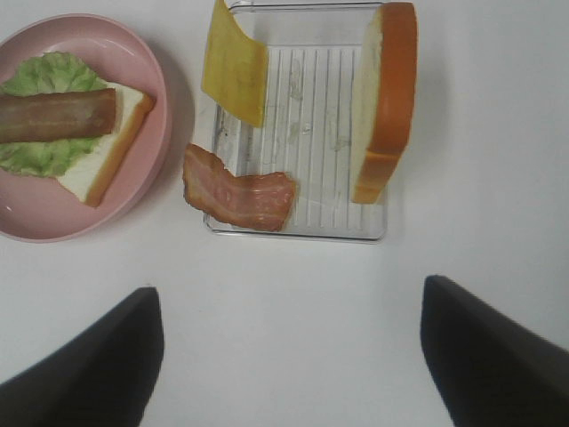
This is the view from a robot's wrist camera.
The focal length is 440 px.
Of the brown bacon strip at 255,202 or the green lettuce leaf, which would a right-moving sweep hit last? Answer: the brown bacon strip
In a mirror-image copy of this picture, where would the green lettuce leaf be relative to the brown bacon strip: right or left? Answer: right
Suppose the image is mirrored across its vertical midline. Is the pink plate at 40,211 then left or right of centre? Answer: right
For the part of the pink plate at 40,211 to be kept by the crop, which half of the frame should be trimmed off, right or left? Answer: right
Turn the image upside down: which of the green lettuce leaf or the brown bacon strip would now appear higher? Answer: the brown bacon strip
